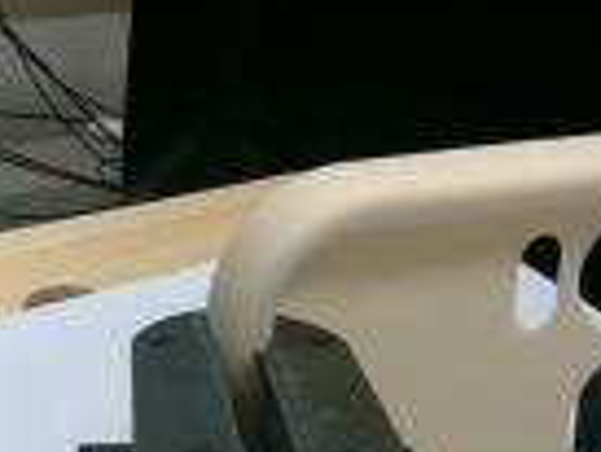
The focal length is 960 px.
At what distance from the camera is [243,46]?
144.6cm

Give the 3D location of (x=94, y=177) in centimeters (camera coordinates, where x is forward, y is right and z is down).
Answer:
(194.0, -42.6, -9.9)

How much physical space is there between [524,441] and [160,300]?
0.339 m

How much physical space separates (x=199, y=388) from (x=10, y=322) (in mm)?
367

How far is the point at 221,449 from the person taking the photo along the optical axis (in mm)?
78

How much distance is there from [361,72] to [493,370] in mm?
1275

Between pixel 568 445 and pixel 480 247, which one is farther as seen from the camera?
pixel 568 445

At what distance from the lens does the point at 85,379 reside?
1.356ft

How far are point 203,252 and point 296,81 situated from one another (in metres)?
0.977

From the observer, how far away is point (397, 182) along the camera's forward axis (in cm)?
11.2

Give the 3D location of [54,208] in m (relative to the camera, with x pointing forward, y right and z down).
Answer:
(1.827, -0.481, -0.035)

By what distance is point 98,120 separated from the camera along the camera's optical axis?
7.024 feet

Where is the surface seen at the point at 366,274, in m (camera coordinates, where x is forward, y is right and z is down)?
(0.126, 0.008, 0.006)

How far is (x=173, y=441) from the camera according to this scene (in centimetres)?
7.9

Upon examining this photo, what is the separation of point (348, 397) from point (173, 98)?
4.698 ft

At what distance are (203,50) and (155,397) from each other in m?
1.421

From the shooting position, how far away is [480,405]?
0.153 meters

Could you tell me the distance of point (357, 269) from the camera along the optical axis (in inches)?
4.89

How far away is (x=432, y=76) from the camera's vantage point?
1301 millimetres
